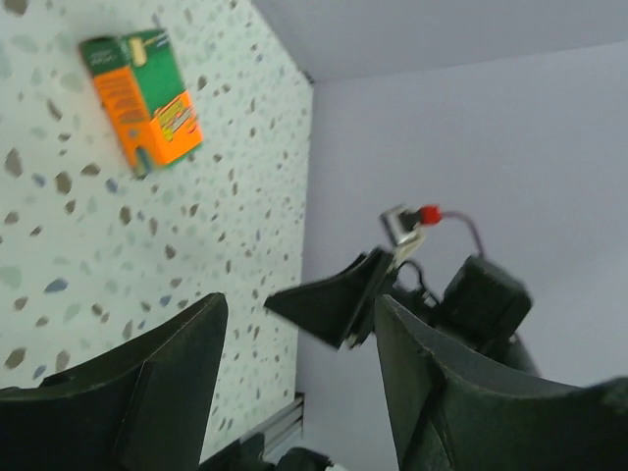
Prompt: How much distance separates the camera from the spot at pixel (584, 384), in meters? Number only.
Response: 0.67

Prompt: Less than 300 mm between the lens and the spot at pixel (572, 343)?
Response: Nope.

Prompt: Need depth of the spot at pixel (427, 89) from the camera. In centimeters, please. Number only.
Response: 84

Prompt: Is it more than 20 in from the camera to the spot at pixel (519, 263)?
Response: Yep.

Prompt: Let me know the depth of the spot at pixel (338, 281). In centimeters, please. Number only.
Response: 35

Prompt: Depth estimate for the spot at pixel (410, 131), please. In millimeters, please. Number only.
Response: 843

